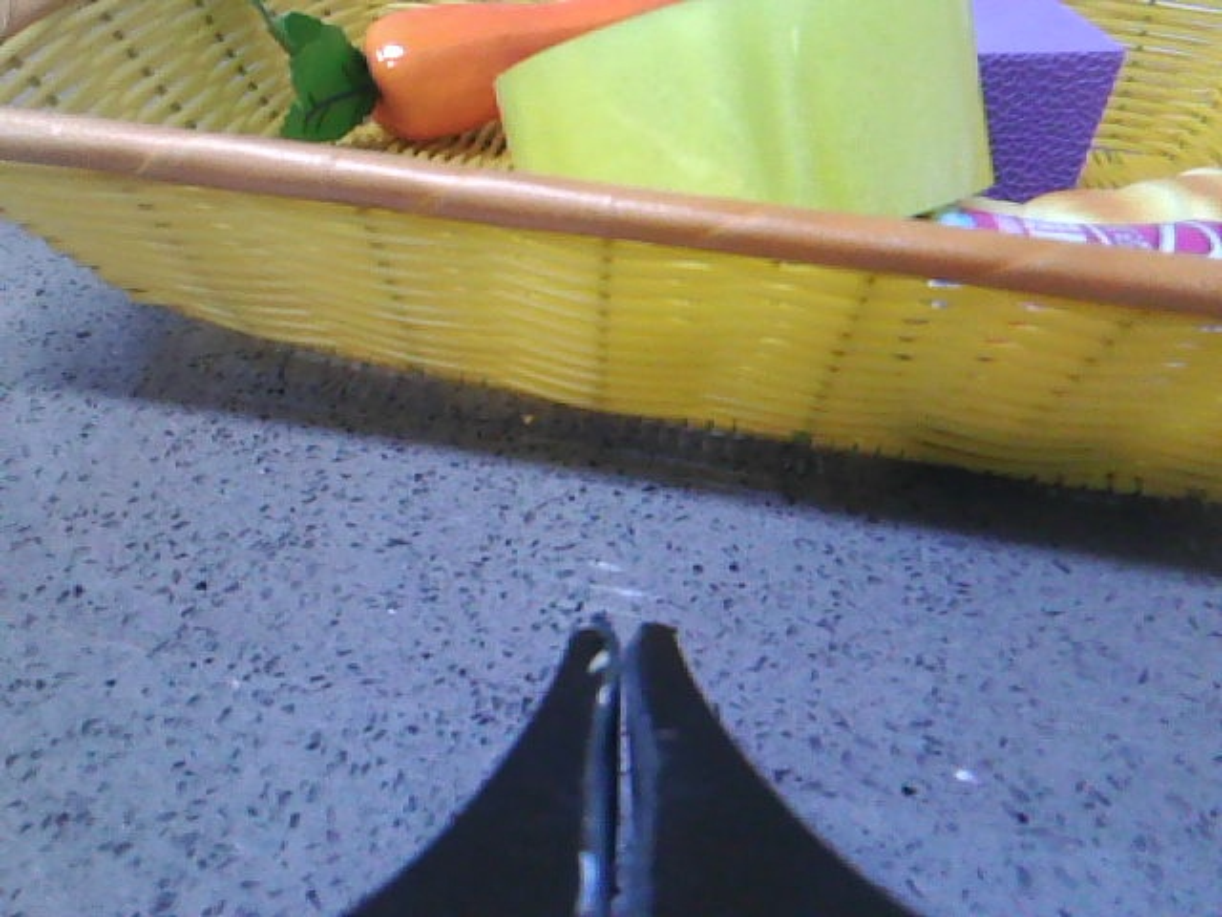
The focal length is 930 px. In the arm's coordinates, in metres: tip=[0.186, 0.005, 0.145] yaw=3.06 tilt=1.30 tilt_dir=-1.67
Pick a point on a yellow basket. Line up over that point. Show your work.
Yellow basket: at (1003, 354)
Spot straight below the gripper: (609, 874)
Offset right in the image ≈ 0.070 m
Offset up in the image ≈ 0.071 m
Image right, in the arm's axes = (cos(yaw), sin(yaw)) = (cos(3.06), sin(3.06)) = (-0.997, 0.082)
Image up, in the arm's axes = (-sin(yaw), cos(yaw)) = (-0.082, -0.997)
Move = offset right * image right + offset up * image up = 0.070 * (-0.997, 0.082) + 0.071 * (-0.082, -0.997) = (-0.076, -0.065) m
Target = tip + move = (0.186, 0.005) + (-0.076, -0.065) = (0.110, -0.060) m
Distance to move = sqrt((-0.076)^2 + (-0.065)^2) = 0.100 m
Lined up before moving (within 0.02 m)? 0.100 >= 0.02, so no
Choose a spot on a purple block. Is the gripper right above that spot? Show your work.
Purple block: at (1051, 65)
Spot straight below the gripper: (609, 874)
Offset right in the image ≈ 0.130 m
Offset up in the image ≈ 0.213 m
Image right, in the arm's axes = (cos(yaw), sin(yaw)) = (cos(3.06), sin(3.06)) = (-0.997, 0.082)
Image up, in the arm's axes = (-sin(yaw), cos(yaw)) = (-0.082, -0.997)
Move = offset right * image right + offset up * image up = 0.130 * (-0.997, 0.082) + 0.213 * (-0.082, -0.997) = (-0.147, -0.202) m
Target = tip + move = (0.186, 0.005) + (-0.147, -0.202) = (0.039, -0.197) m
Distance to move = sqrt((-0.147)^2 + (-0.202)^2) = 0.250 m
Lined up (within 0.02 m)? 0.250 >= 0.02, so no
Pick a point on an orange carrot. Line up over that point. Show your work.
Orange carrot: at (440, 56)
Spot straight below the gripper: (609, 874)
Offset right in the image ≈ -0.055 m
Offset up in the image ≈ 0.248 m
Image right, in the arm's axes = (cos(yaw), sin(yaw)) = (cos(3.06), sin(3.06)) = (-0.997, 0.082)
Image up, in the arm's axes = (-sin(yaw), cos(yaw)) = (-0.082, -0.997)
Move = offset right * image right + offset up * image up = -0.055 * (-0.997, 0.082) + 0.248 * (-0.082, -0.997) = (0.034, -0.252) m
Target = tip + move = (0.186, 0.005) + (0.034, -0.252) = (0.220, -0.247) m
Distance to move = sqrt(0.034^2 + (-0.252)^2) = 0.254 m
Lined up before moving (within 0.02 m)? 0.254 >= 0.02, so no
